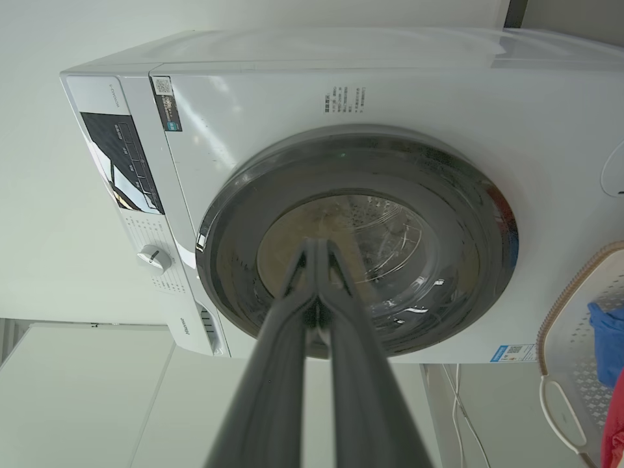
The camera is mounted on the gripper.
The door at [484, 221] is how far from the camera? roughly 16.3 inches
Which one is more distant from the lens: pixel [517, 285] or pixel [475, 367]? pixel [475, 367]
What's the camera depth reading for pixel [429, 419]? roughly 49.8 inches
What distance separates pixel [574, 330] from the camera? roughly 20.3 inches
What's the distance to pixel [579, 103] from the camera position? roughly 14.4 inches
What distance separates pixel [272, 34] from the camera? roughly 26.1 inches
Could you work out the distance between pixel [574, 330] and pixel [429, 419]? roughly 37.3 inches
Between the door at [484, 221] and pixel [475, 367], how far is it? roughly 35.0 inches
